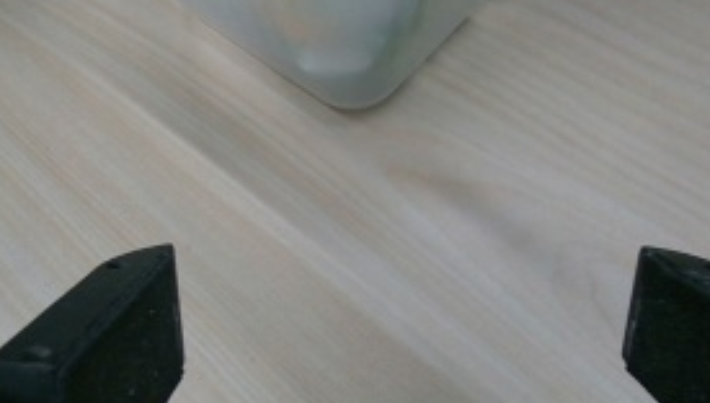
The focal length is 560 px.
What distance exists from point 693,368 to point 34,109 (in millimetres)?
286

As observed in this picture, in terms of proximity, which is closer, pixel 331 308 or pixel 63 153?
pixel 331 308

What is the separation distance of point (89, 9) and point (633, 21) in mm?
270

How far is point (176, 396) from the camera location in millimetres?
201

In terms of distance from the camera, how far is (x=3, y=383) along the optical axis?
0.06 meters

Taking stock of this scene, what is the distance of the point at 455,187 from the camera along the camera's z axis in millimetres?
231

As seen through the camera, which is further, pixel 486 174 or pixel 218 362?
pixel 486 174

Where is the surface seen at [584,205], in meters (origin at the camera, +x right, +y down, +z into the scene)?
(0.091, 0.002, 0.222)

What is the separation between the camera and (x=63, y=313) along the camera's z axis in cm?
7.3

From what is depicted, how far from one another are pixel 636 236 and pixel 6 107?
0.29m

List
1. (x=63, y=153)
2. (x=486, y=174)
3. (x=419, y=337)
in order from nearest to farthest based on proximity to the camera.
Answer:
(x=419, y=337), (x=486, y=174), (x=63, y=153)

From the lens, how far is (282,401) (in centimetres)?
19.7

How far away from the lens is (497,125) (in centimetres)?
24.3

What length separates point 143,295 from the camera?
0.268 feet

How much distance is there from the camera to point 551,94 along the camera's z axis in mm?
248

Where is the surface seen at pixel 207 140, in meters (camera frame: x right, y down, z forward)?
(-0.066, -0.027, 0.253)

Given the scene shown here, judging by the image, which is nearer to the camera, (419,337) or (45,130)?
(419,337)

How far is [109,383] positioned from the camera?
0.07 meters

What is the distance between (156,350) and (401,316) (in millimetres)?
133

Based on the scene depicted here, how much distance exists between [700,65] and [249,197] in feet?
0.67

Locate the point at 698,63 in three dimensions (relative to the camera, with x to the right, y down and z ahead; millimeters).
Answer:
(150, -60, 249)

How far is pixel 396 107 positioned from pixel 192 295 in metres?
0.12

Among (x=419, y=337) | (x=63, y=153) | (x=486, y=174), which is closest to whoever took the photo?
(x=419, y=337)
